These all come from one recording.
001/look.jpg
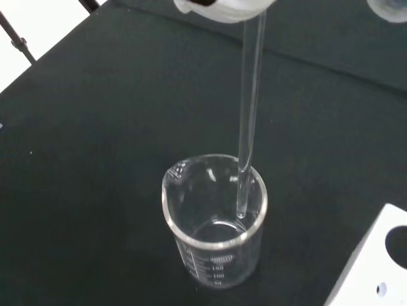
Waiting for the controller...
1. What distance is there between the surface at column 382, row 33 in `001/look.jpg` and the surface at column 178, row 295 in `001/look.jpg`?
38.4 centimetres
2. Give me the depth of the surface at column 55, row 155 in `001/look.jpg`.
39.6 centimetres
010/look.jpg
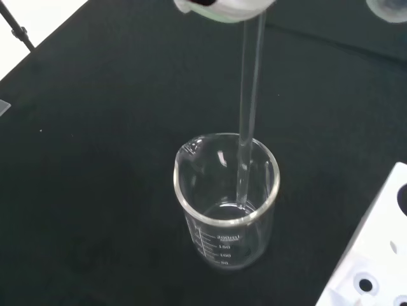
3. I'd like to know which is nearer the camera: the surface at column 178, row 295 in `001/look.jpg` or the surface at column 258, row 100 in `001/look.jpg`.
the surface at column 178, row 295 in `001/look.jpg`
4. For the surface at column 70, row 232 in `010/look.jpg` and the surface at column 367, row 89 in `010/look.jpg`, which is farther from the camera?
the surface at column 367, row 89 in `010/look.jpg`
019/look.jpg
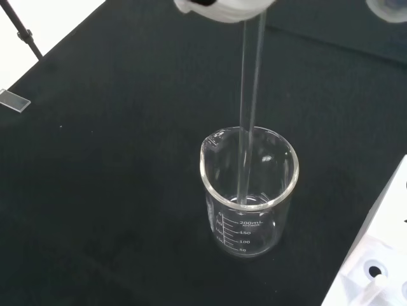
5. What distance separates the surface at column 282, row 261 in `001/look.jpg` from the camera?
31.9 centimetres
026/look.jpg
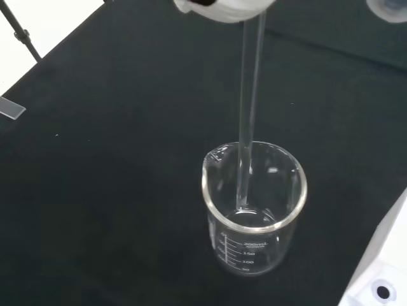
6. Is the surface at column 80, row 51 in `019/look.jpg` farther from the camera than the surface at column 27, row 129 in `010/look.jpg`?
yes
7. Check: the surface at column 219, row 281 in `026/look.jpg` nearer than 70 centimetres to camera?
yes
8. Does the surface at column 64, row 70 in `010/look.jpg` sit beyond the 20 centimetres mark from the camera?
yes
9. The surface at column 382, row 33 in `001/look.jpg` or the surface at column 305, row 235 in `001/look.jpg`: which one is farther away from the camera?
the surface at column 382, row 33 in `001/look.jpg`
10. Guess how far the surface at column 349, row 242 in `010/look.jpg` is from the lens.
29.9 centimetres
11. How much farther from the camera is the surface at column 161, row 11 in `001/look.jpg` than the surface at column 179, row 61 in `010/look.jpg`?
7.5 centimetres
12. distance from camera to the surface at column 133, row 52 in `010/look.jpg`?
46.5 centimetres
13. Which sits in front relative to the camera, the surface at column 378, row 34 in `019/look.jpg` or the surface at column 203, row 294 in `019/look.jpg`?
the surface at column 203, row 294 in `019/look.jpg`
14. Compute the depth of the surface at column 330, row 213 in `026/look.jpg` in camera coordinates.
34.5 centimetres
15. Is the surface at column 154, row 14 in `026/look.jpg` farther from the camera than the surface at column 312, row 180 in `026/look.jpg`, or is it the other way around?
the surface at column 154, row 14 in `026/look.jpg`
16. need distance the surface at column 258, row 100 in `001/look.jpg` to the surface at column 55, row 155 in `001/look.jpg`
22.0 centimetres
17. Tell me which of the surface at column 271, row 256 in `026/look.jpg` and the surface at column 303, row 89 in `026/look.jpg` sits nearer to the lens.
the surface at column 271, row 256 in `026/look.jpg`
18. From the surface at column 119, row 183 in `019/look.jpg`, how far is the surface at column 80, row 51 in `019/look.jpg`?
20.9 centimetres
